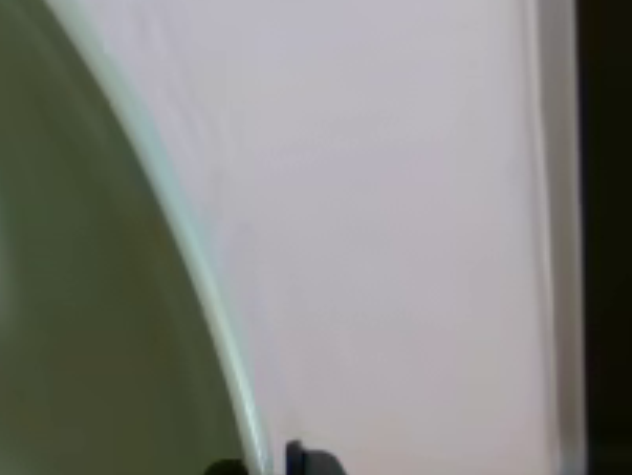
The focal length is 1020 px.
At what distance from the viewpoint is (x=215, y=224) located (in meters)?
0.710

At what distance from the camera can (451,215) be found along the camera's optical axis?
676 mm

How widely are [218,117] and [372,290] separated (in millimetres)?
199

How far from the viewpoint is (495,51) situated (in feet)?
1.849

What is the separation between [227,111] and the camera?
61.9 cm

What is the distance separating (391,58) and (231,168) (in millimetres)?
141

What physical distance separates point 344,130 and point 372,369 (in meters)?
0.276

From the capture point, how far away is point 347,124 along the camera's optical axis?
2.025 feet

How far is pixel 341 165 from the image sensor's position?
646 millimetres

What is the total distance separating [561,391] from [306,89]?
37.4 centimetres

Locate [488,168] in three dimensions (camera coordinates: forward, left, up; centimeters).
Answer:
(63.7, -10.5, 4.4)

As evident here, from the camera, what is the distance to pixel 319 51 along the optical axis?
57.3 cm

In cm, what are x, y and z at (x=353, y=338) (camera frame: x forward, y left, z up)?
(80.6, -2.8, -7.7)

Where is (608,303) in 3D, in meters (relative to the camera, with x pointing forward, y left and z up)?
(0.895, -0.247, -0.055)

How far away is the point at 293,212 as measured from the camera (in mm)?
688

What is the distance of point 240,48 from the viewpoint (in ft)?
1.888
